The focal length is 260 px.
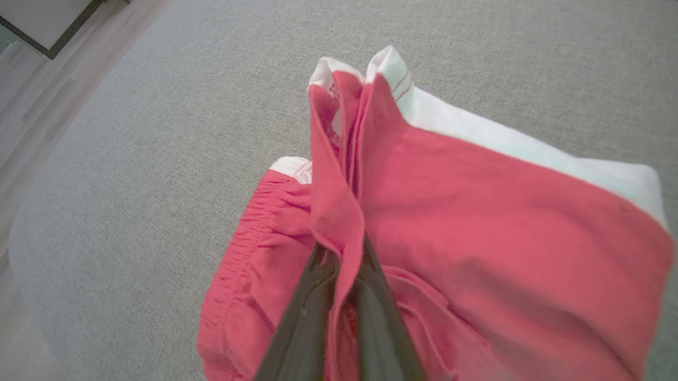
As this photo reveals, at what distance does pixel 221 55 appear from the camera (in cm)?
25.9

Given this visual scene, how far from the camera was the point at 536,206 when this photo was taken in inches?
4.91

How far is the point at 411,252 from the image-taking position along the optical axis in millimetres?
127

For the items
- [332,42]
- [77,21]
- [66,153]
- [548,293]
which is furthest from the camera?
[77,21]

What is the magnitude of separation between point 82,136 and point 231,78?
0.727 feet

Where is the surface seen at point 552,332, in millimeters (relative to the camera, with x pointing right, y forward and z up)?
(92, 108, -52)

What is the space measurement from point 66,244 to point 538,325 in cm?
37.9

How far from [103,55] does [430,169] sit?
1.78m

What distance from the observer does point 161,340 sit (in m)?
0.17

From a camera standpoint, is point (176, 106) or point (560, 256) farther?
point (176, 106)

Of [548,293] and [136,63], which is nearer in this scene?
[548,293]

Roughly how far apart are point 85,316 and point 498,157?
330 millimetres

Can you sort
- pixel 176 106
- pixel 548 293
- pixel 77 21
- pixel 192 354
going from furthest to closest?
pixel 77 21, pixel 176 106, pixel 192 354, pixel 548 293

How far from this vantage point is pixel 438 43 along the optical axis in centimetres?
18.4

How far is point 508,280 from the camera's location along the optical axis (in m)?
0.11

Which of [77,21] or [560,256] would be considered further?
[77,21]

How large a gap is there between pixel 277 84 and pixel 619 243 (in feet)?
0.77

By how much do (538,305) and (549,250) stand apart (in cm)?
2.5

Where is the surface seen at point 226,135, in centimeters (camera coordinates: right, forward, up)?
(-9.1, 21.0, 6.1)

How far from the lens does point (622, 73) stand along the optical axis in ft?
0.46

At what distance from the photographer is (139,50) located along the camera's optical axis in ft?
1.10

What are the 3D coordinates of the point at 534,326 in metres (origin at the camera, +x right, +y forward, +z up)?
(0.085, 0.110, -0.050)

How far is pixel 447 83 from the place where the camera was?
0.17m
